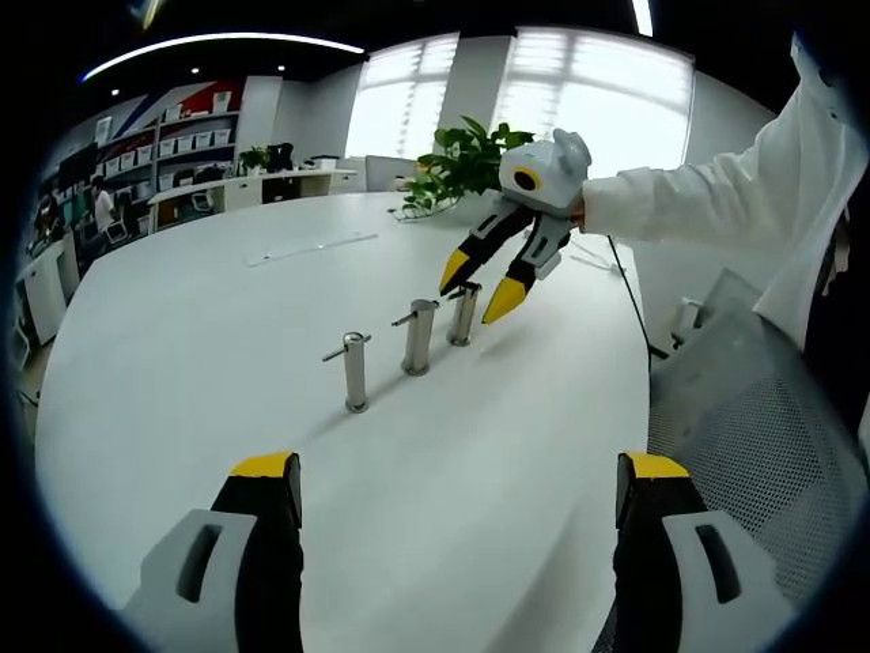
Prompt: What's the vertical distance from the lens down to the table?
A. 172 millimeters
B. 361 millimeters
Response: A.

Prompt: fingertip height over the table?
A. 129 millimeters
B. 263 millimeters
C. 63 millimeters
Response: C.

